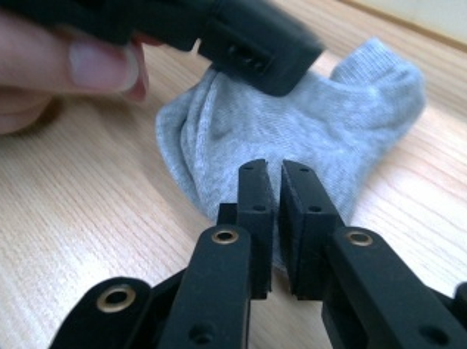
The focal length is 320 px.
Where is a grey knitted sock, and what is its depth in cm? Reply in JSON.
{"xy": [330, 127], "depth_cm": 9.9}
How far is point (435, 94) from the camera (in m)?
0.143
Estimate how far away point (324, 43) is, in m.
0.168
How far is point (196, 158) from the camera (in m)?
0.101
